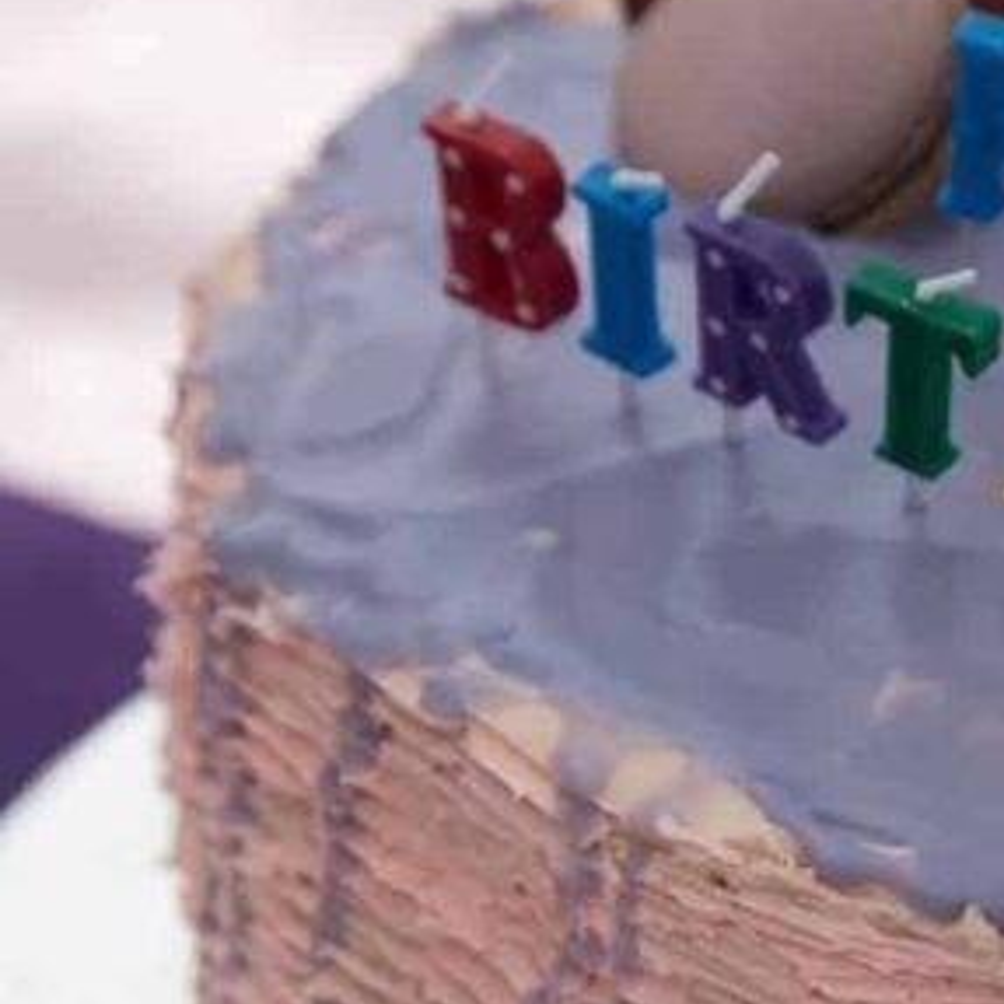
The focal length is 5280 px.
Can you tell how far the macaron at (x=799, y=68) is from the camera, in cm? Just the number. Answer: 62.5
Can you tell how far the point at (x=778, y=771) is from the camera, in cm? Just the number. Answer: 56.0
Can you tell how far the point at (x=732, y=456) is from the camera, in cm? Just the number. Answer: 60.1
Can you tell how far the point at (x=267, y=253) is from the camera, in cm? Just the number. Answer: 63.7
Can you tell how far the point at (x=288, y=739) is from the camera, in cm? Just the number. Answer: 59.6
